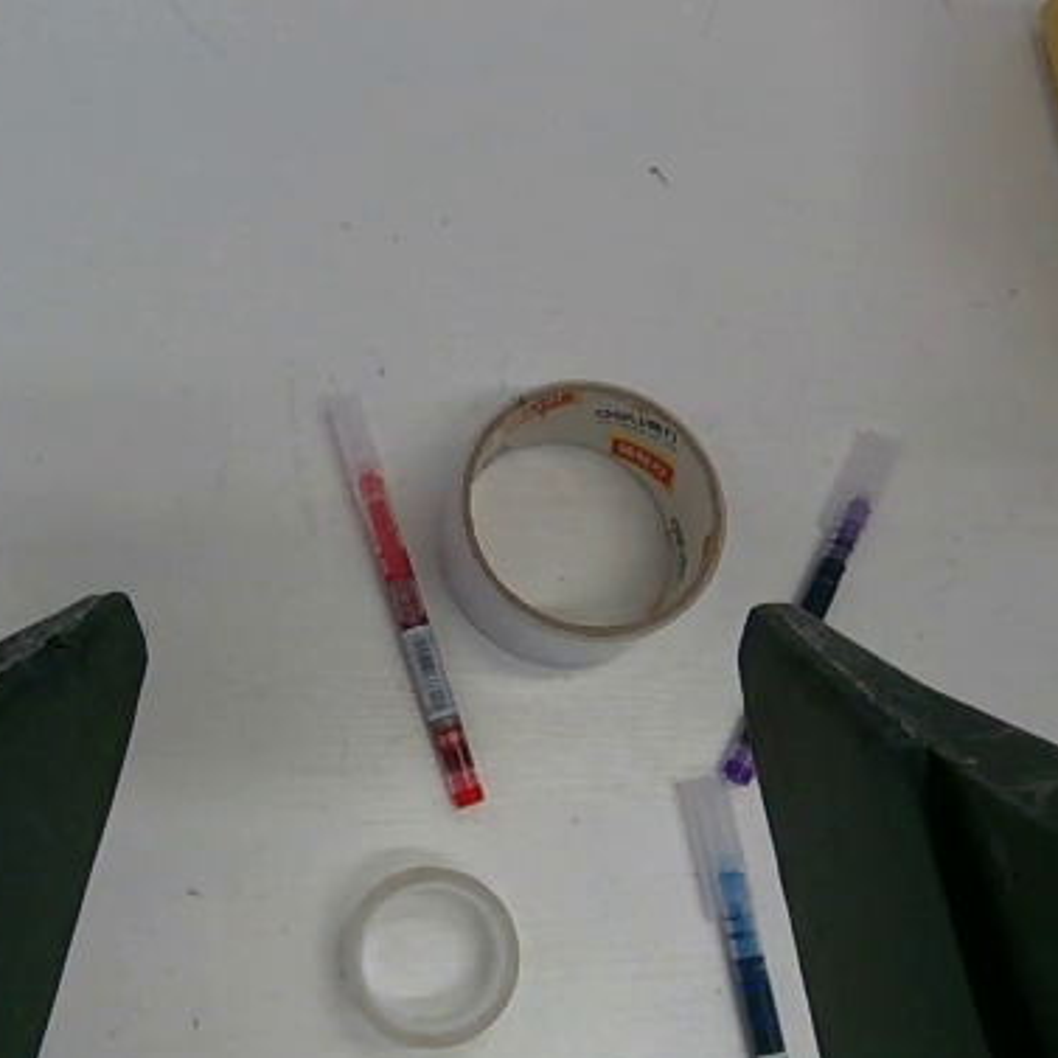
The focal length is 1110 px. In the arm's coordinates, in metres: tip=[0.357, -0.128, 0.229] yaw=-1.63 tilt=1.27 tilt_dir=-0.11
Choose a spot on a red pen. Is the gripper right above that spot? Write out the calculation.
Red pen: pixel (419, 644)
Where the gripper would land: (345, 803)
Offset right in the image ≈ 0.021 m
Offset up in the image ≈ 0.049 m
Image right, in the arm's axes = (cos(yaw), sin(yaw)) = (cos(-1.63), sin(-1.63)) = (-0.059, -0.998)
Image up, in the arm's axes = (-sin(yaw), cos(yaw)) = (0.998, -0.059)
Move = offset right × image right + offset up × image up = 0.021 × (-0.059, -0.998) + 0.049 × (0.998, -0.059) = (0.048, -0.024) m
Goal = tip + move = (0.357, -0.128) + (0.048, -0.024) = (0.405, -0.152) m
Length of the move = √(0.048² + (-0.024)²) = 0.054 m
Lined up (within 0.02 m)? 0.054 ≥ 0.02, so no
